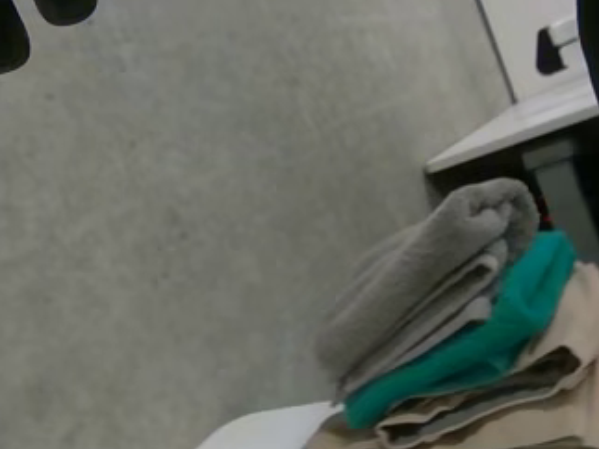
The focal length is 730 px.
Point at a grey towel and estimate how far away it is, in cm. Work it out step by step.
Location: (427, 284)
Endpoints: (319, 361), (535, 208)
Apparent span = √((535 − 319)² + (361 − 208)²) = 265 px
True span ≈ 23.1 cm
Depth = focal length × true span / apparent span = 730 × 23.1 / 265 = 63.6 cm
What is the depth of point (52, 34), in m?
0.901
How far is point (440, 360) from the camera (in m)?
0.576
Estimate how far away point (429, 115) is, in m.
1.921
